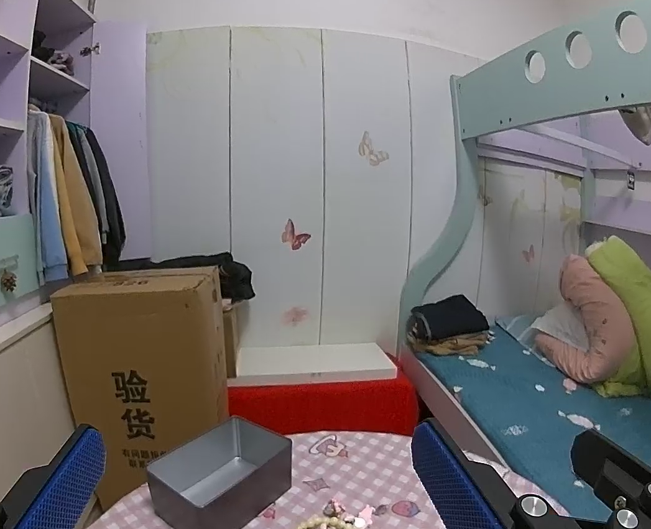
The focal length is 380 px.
> Which is farther out, the tall cardboard box near (x=143, y=368) or the red bench near (x=320, y=403)?
That's the red bench.
> What's the distance to the surface at (x=324, y=4) from the camera position in metres?
It's roughly 1.53 metres from the lens.
> For this image, determine the depth of the surface at (x=303, y=171). Report lengths in metres.
Somewhere near 1.63 metres.
> Say the depth of the surface at (x=538, y=345). Report lengths in metres.
I'd say 1.53 metres.
